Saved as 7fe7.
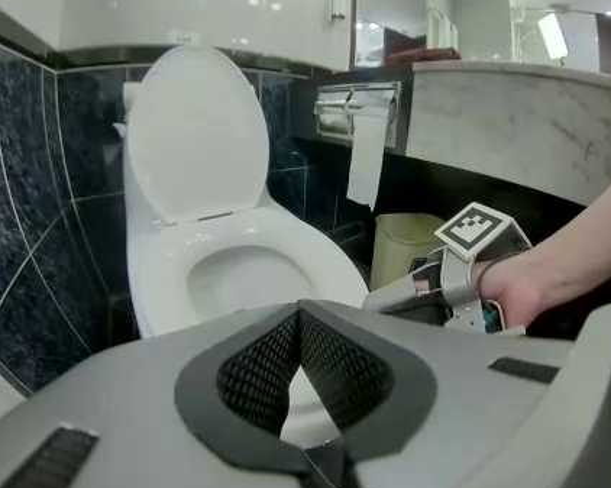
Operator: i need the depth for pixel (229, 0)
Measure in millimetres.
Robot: Approximately 425 millimeters
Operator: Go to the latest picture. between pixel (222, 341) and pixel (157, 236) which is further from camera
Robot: Pixel (157, 236)
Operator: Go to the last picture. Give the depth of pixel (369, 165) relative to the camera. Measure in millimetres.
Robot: Approximately 549 millimeters
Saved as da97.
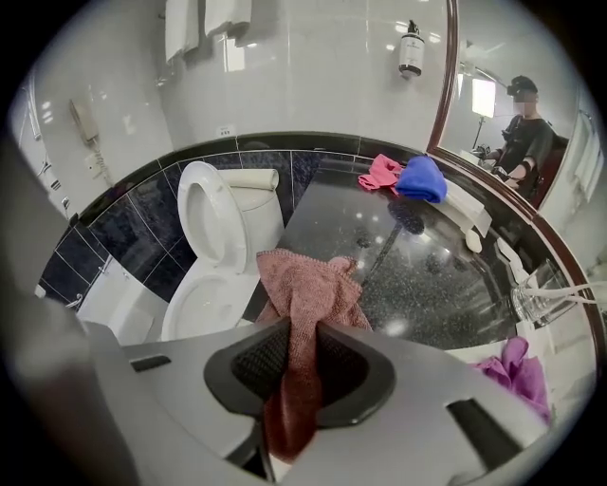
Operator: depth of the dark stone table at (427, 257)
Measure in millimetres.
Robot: Approximately 169 millimeters
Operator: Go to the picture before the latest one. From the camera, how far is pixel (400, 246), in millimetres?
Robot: Approximately 669 millimeters
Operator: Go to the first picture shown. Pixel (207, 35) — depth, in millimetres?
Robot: Approximately 467 millimeters
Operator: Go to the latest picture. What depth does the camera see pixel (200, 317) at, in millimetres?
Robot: Approximately 502 millimeters
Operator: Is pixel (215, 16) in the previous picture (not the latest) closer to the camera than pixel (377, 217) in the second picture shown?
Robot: Nope
